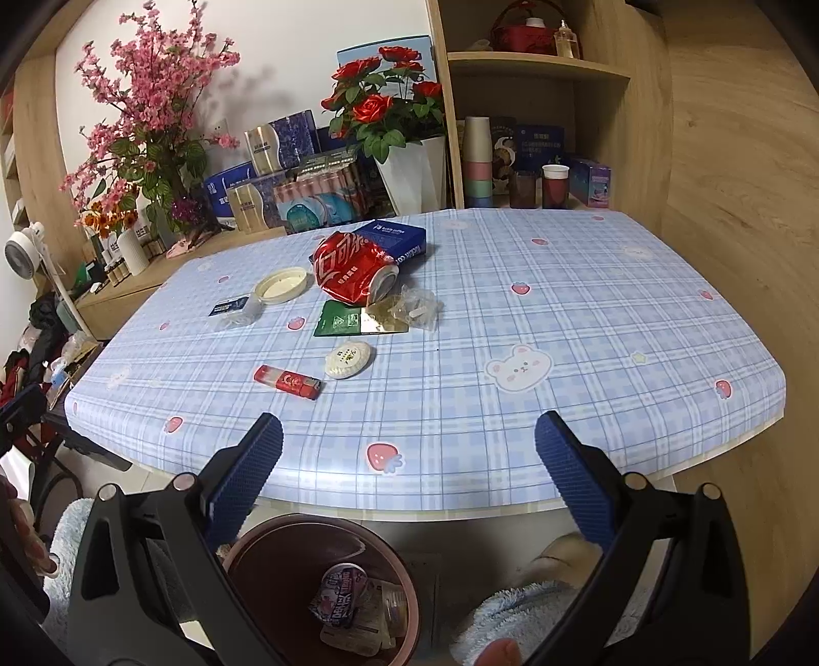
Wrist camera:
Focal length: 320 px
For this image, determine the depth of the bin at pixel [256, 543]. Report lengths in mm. The bin at pixel [256, 543] sits about 314 mm away.
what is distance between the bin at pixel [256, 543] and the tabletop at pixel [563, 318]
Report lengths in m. Looks like 0.490 m.
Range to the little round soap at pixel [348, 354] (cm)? Roughly 31.8 cm.
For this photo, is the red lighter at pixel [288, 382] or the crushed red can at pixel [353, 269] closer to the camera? The red lighter is closer.
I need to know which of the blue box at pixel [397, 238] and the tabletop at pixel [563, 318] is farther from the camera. My answer is the blue box.
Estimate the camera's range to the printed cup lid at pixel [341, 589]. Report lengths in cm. It's roughly 38.6 cm from the lens.
